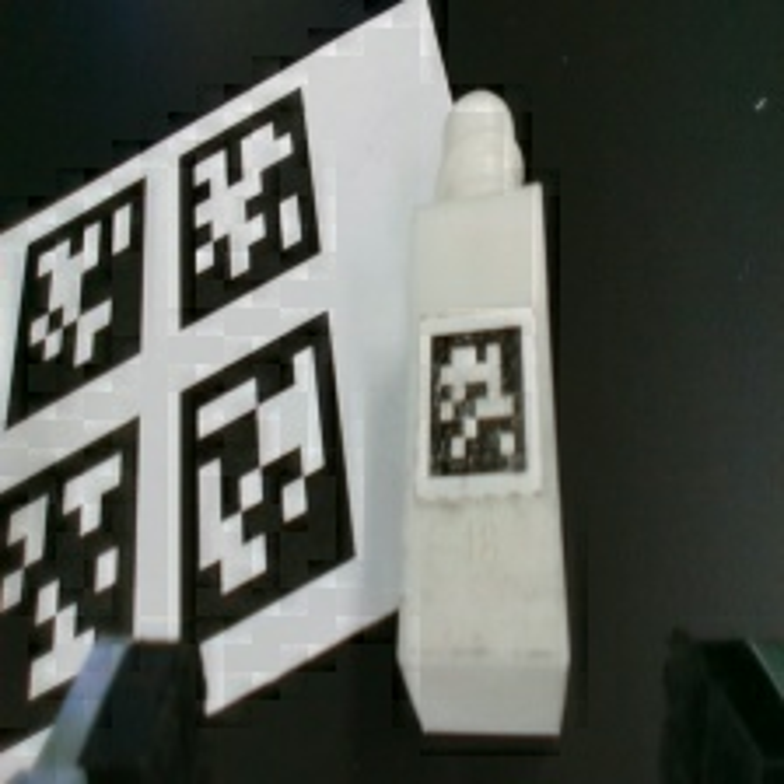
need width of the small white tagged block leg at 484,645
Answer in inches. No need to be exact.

1

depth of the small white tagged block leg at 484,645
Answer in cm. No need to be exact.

10

